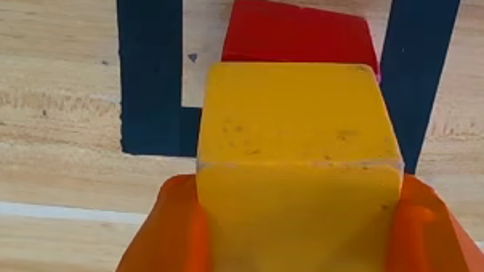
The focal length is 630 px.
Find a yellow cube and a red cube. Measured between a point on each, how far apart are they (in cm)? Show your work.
Yellow cube: at (294, 178), depth: about 12.5 cm
Red cube: at (298, 34), depth: about 17.6 cm
Offset in the image plane: about 3.9 cm
Depth offset = 17.6 - 12.5 = 5.1 cm
Distance = sqrt(offset in the image plane^2 + depth offset^2) = sqrt(3.9^2 + 5.1^2) = 6.4 cm
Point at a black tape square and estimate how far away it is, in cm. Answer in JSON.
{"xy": [149, 5], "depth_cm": 18.9}
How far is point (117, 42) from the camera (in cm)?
19.6
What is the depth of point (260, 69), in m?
0.149
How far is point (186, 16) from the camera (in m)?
0.190
